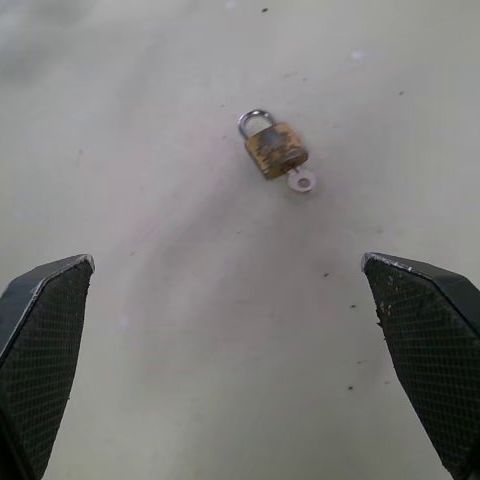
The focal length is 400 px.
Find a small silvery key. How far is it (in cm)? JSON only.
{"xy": [300, 180], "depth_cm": 17.5}
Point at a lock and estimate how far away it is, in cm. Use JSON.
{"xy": [274, 148], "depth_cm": 18.2}
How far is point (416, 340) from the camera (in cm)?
7.8
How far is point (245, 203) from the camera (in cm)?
17.8
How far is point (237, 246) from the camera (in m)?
0.170
